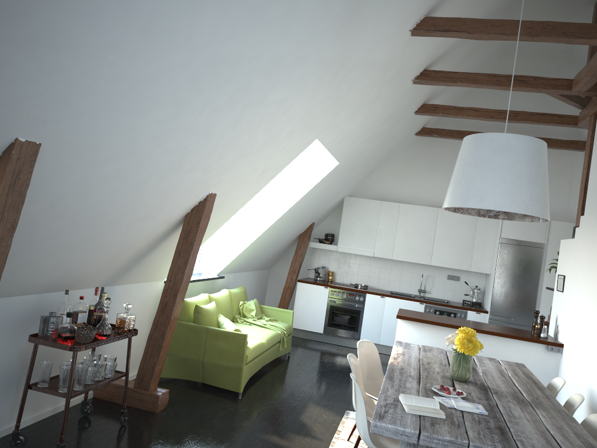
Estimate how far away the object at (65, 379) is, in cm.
334.4
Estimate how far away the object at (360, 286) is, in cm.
845.4
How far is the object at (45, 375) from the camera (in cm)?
338.5
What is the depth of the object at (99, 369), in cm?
367.8
